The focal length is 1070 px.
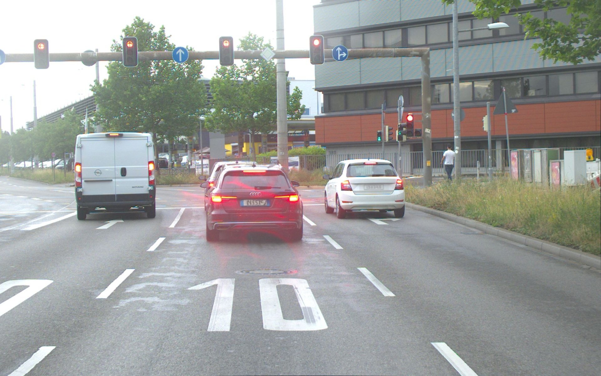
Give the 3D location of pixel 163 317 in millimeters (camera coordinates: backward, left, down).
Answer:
(-10411, 1312, 1281)

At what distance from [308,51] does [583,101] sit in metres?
30.0

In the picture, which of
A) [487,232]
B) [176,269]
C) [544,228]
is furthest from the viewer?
[487,232]

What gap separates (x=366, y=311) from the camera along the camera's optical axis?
35.5 feet

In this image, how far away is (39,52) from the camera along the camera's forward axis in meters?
38.2

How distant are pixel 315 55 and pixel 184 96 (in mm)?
29957

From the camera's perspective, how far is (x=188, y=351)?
8.53m

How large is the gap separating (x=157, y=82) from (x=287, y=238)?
5174 cm

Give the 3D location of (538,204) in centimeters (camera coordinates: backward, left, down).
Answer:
(-2146, -481, 41)

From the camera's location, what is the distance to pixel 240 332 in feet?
30.8

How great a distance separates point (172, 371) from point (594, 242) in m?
10.3

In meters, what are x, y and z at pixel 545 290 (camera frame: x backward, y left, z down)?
(-12.56, -2.90, 1.23)

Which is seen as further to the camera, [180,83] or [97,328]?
[180,83]

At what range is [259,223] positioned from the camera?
1896cm

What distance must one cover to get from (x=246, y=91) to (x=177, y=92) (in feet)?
19.7

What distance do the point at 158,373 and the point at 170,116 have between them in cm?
6463

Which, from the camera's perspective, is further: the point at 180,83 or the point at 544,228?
the point at 180,83

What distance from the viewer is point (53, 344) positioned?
895 cm

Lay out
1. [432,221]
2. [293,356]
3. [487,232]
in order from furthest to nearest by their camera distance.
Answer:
[432,221], [487,232], [293,356]

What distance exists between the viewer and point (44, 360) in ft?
26.8

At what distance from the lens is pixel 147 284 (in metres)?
12.8

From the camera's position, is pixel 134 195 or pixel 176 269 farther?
pixel 134 195

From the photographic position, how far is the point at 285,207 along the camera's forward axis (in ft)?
62.5
